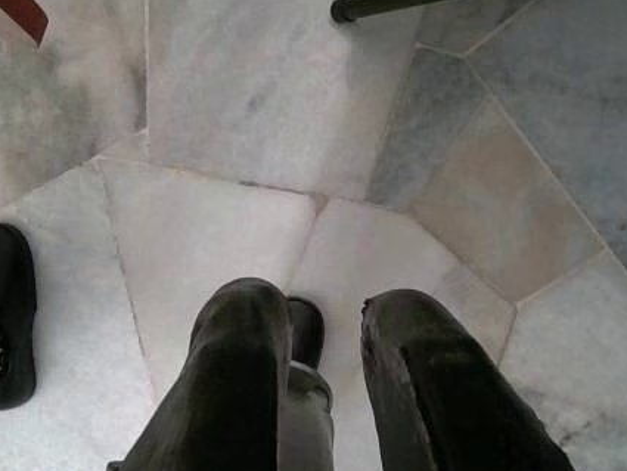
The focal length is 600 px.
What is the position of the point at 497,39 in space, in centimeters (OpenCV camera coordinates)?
(19.2, -20.4, 63.7)

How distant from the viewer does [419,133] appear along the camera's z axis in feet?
2.087

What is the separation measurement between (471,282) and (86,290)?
1.352 ft

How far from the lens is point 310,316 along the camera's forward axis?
0.615 m

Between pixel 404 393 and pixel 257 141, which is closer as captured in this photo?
pixel 404 393

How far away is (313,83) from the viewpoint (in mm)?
635

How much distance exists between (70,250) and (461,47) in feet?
1.525

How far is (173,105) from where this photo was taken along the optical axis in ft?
2.080

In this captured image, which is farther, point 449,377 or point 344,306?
point 344,306

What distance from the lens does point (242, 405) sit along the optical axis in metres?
0.063

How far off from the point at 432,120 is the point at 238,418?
0.606 meters

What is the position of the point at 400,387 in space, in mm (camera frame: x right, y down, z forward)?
(11, 19, 74)

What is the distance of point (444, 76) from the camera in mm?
636

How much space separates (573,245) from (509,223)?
0.238 ft

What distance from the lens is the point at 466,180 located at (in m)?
0.636

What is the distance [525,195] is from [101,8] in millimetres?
488

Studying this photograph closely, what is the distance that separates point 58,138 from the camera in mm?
632

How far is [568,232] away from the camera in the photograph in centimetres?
63.8

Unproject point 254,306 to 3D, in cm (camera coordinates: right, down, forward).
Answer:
(-0.8, 1.0, 8.4)

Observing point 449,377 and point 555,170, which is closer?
point 449,377

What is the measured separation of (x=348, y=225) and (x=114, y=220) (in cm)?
24.9
